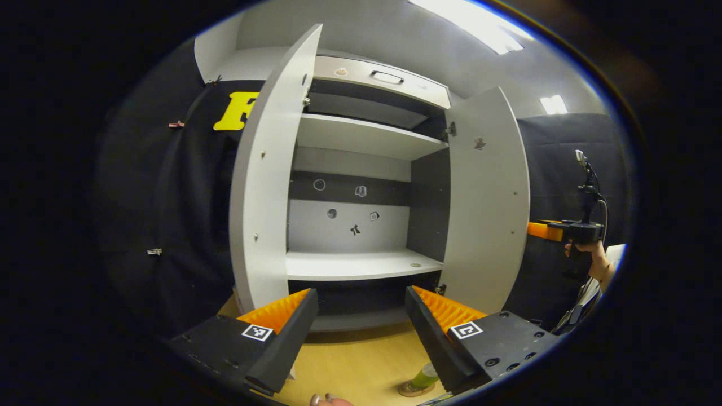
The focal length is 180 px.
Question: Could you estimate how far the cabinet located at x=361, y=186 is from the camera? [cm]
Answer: It's roughly 73.1 cm from the lens.

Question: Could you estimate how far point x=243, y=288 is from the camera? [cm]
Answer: It's roughly 13.1 cm from the lens.

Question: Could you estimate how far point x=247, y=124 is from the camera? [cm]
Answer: It's roughly 13.1 cm from the lens.

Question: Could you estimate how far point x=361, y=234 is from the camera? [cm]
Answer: It's roughly 73.8 cm from the lens.

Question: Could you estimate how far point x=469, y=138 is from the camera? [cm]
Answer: It's roughly 42.7 cm from the lens.

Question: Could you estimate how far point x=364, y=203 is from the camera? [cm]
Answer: It's roughly 73.6 cm from the lens.

